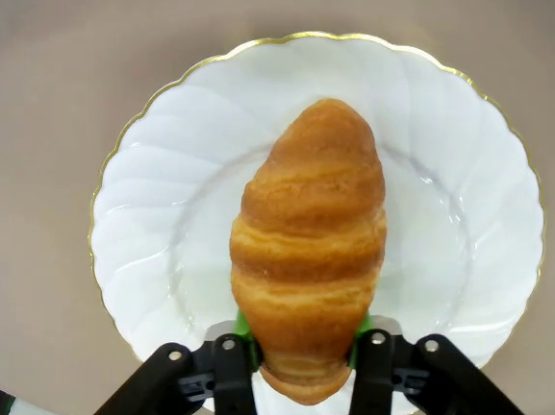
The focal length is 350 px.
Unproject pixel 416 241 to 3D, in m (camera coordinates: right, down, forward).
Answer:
(0.061, 0.015, 0.143)

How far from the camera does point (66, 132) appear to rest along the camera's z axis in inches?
5.67

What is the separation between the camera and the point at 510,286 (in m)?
0.142

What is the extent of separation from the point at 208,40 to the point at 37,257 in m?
0.162

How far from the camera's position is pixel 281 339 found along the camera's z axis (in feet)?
0.362

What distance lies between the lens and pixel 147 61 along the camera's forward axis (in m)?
0.129

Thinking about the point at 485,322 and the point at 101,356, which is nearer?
the point at 485,322

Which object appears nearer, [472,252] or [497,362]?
[472,252]

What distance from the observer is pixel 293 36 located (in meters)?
0.109

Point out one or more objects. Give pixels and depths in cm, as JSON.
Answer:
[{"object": "bread", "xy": [310, 247], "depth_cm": 10.7}, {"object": "round white scalloped plate", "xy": [459, 218], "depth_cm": 13.4}]

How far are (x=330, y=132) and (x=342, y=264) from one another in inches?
1.65

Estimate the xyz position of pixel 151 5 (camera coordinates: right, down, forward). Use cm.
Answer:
(-5.3, -8.3, 12.0)

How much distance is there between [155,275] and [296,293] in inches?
3.25

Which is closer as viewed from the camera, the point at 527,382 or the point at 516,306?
the point at 516,306

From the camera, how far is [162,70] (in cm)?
13.1

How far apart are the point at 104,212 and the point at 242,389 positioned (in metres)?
0.101

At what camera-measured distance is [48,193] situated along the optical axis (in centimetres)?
15.8

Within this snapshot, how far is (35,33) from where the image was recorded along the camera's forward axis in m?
0.125
